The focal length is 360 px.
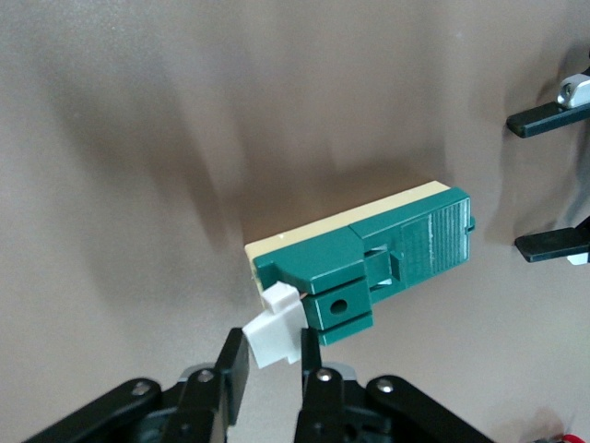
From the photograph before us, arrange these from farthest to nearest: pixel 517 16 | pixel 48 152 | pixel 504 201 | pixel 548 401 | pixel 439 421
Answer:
pixel 548 401 → pixel 504 201 → pixel 517 16 → pixel 48 152 → pixel 439 421

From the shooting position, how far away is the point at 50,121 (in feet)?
0.462

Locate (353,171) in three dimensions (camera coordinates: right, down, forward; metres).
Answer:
(0.030, -0.028, 0.191)

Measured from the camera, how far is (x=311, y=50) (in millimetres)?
162

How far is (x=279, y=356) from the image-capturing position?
16.1 centimetres

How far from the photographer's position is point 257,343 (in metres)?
0.154

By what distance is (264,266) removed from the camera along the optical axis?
16.8 centimetres

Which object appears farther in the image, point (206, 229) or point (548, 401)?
point (548, 401)

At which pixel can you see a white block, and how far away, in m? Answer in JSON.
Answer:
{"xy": [274, 335], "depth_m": 0.156}

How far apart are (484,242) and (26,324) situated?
0.270m

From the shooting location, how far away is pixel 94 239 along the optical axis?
0.163 m

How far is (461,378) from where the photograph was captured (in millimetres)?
295

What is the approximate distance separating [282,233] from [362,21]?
0.109 meters

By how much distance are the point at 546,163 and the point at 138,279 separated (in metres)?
0.260

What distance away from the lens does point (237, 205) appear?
17.8 centimetres

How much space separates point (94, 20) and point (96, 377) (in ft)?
0.564

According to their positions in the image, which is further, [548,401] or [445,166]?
[548,401]

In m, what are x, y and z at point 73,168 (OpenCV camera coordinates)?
(-0.095, -0.023, 0.149)
